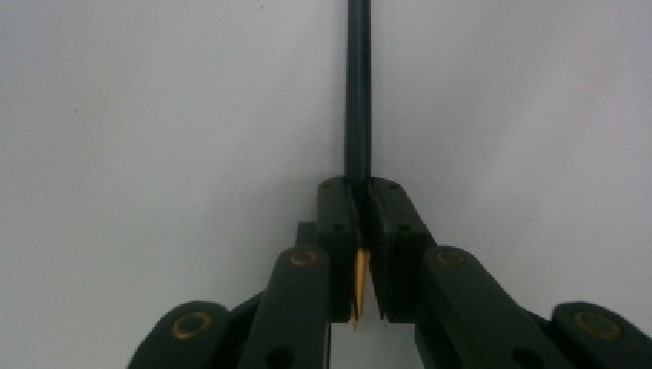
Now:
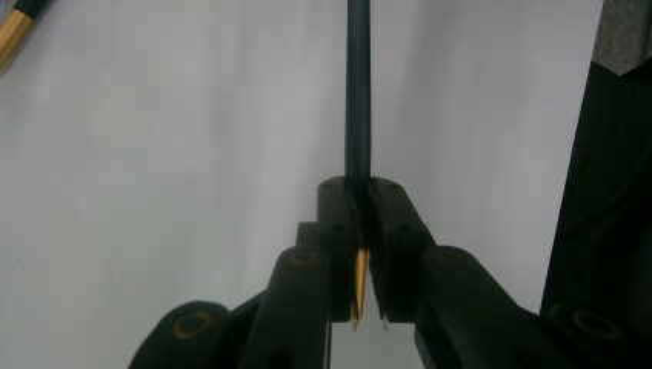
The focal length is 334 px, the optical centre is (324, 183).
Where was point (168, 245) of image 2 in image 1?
[459, 79]
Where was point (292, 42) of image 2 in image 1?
out of view
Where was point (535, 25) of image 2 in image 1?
out of view
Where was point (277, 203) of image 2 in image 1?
[609, 80]
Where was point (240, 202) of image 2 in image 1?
[567, 58]
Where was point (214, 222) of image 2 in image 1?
[526, 72]
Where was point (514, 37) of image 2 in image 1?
out of view
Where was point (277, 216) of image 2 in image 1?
[602, 98]
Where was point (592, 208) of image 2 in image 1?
out of view
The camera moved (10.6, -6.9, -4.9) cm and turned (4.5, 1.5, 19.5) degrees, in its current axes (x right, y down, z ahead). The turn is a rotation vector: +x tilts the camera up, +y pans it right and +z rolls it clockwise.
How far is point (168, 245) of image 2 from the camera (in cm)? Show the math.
Match in image 1: (459, 79)
Lens distortion: small
With the camera's turn undone = (459, 79) rotated by (-4.5, -1.5, -19.5) degrees = (409, 71)
Parallax in x = 409 - 168 = 241 px
Pixels from centre = 409 - 324 = 85 px
Depth = (focal length * move right - pixels from centre * move ahead) / parallax = (334 * 10.6 - 85 * (-4.9)) / 241 = (3540.4 - (-416.5)) / 241 = 3956.9 / 241 = 16.4 cm
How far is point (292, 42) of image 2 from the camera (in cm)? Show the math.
Match in image 1: out of view, so can't triangulate
Estimated depth ≈ 17.5 cm
